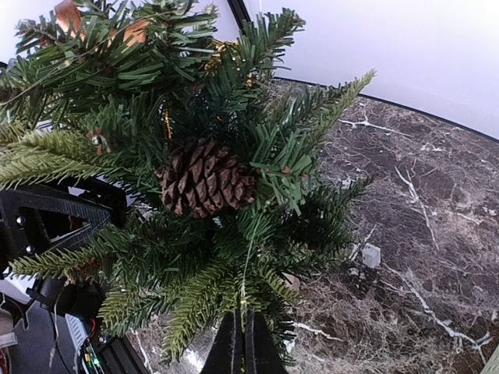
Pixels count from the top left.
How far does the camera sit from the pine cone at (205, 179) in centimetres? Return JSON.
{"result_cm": 11.2}

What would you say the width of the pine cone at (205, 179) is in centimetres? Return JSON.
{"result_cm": 4.4}

